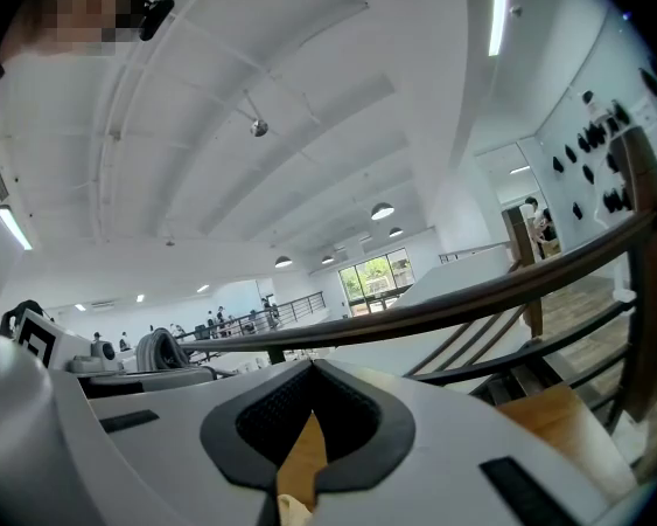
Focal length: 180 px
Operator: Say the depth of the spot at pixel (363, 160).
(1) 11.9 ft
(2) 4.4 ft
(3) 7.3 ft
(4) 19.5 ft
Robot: 1
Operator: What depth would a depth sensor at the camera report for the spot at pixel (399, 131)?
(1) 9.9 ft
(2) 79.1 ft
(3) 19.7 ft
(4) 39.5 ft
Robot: 1
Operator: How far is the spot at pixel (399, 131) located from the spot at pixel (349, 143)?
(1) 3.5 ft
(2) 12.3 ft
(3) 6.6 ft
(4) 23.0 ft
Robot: 1
